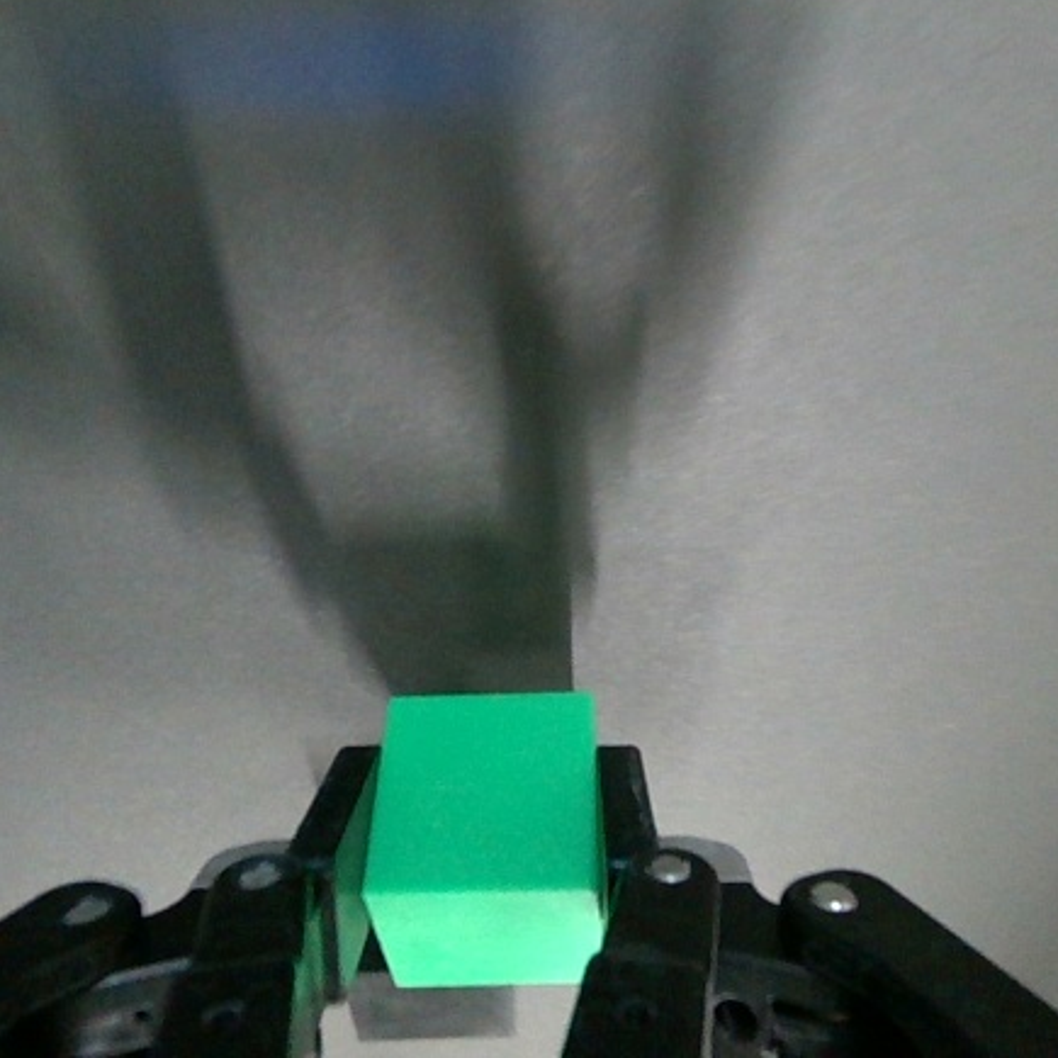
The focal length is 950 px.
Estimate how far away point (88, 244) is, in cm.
12.3
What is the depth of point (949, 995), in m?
0.093
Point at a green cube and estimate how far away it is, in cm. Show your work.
Location: (487, 837)
Opposite edges: (478, 696), (486, 986)
Apparent size = √((486 − 478)² + (986 − 696)²) = 290 px
Real size ≈ 4.4 cm
Distance from the camera = focal length × real size / apparent size = 950 × 4.4 / 290 = 14.4 cm
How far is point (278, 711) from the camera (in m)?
0.187
